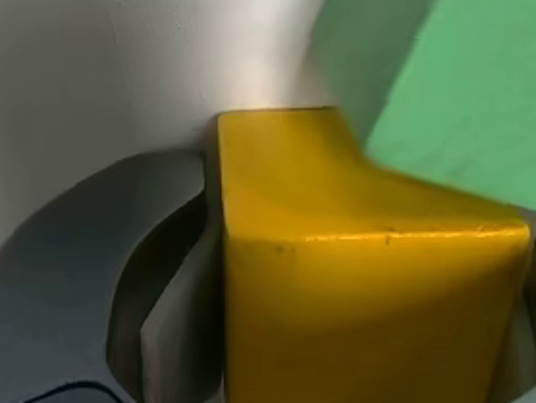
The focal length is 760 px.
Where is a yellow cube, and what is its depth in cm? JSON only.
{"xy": [373, 282], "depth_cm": 9.3}
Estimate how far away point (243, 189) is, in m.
0.102
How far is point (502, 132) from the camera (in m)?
0.087
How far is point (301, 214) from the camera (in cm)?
9.5
